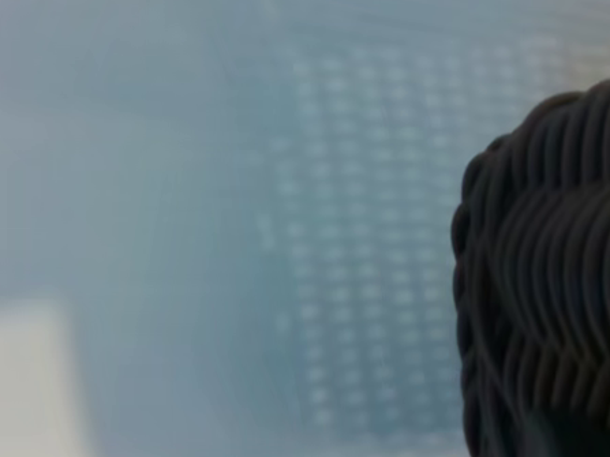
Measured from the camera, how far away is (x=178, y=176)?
0.19 m

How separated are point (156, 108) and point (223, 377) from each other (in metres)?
0.07

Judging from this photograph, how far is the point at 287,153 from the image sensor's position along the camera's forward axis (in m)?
0.20

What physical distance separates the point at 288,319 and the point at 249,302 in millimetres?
13

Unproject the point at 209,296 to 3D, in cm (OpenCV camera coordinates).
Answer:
(-2.6, 1.9, 19.2)

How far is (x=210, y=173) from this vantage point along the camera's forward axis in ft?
0.62

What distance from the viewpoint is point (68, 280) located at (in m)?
0.18

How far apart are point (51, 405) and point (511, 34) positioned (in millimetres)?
180

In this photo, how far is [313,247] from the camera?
0.674ft

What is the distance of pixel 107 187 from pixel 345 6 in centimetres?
8.8

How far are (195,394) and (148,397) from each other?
1.3 cm

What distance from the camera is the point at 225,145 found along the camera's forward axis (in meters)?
0.19

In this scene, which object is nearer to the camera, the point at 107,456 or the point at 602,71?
the point at 107,456

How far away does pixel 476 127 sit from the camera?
0.23m

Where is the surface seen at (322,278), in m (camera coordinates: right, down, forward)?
(0.005, 0.015, 0.207)

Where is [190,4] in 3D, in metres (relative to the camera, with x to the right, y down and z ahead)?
(-0.031, -0.060, 0.188)

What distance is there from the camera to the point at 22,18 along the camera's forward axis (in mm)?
170

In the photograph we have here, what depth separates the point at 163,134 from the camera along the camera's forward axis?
7.26 inches

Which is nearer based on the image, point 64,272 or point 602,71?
point 64,272

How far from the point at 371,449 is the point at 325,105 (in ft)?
0.34
